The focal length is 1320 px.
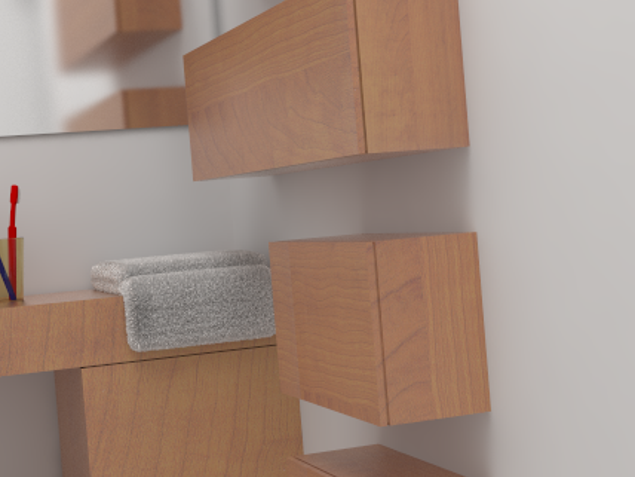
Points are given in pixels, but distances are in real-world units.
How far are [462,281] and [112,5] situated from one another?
4.30 ft

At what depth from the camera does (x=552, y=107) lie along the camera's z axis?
158 centimetres

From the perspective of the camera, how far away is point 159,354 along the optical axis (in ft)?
8.10

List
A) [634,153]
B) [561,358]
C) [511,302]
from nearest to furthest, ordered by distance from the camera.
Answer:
[634,153] → [561,358] → [511,302]

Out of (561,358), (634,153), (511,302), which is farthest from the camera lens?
(511,302)

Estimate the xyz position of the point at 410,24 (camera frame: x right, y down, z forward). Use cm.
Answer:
(12, -29, 176)

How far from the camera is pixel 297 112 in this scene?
6.38 feet

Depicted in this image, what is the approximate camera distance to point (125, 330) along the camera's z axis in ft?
8.03

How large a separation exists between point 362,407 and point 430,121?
40cm

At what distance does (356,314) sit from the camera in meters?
1.79

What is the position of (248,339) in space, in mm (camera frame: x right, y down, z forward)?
(-132, 192, 2510)

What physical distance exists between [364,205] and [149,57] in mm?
854

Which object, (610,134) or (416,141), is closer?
(610,134)

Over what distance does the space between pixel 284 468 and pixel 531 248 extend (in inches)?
41.2

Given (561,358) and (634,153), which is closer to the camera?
(634,153)

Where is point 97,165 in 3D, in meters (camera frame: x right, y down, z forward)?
(-0.47, -0.16, 2.79)

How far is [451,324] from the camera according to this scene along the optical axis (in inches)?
70.2

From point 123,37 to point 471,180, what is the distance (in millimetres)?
1229

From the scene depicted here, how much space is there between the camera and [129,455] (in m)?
2.45

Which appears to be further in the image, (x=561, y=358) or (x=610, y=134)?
(x=561, y=358)

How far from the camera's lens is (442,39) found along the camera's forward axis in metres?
1.78

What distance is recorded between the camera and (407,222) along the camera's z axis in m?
2.01

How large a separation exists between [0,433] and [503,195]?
1.42m
